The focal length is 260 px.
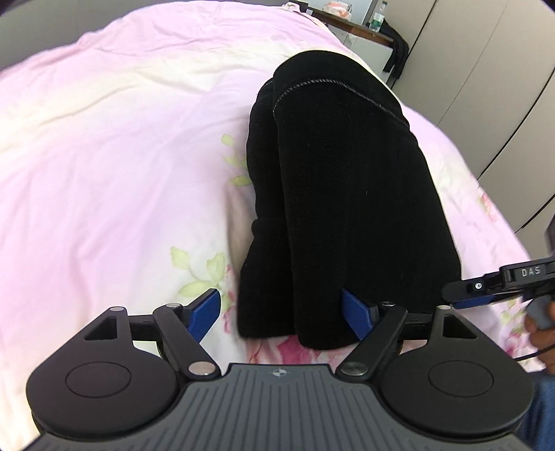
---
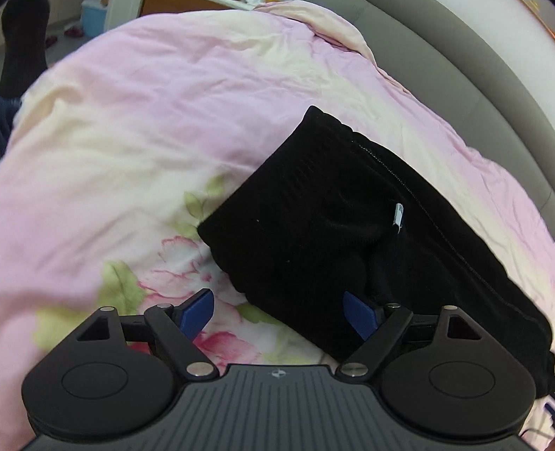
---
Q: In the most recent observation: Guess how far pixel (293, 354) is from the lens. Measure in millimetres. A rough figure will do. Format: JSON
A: {"answer_mm": 167}
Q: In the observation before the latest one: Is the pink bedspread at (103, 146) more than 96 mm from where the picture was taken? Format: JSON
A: {"answer": true}
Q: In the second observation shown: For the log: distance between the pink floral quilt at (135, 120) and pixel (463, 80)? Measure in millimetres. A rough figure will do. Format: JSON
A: {"answer_mm": 1289}
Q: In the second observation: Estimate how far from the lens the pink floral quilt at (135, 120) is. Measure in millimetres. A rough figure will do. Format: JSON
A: {"answer_mm": 208}
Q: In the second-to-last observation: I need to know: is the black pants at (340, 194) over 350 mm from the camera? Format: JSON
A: {"answer": false}
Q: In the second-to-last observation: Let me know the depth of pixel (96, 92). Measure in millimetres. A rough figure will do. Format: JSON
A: {"answer_mm": 285}
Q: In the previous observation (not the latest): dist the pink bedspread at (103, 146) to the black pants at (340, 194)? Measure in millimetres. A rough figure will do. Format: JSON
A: {"answer_mm": 254}
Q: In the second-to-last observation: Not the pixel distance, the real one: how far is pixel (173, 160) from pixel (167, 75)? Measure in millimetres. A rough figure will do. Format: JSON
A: {"answer_mm": 224}
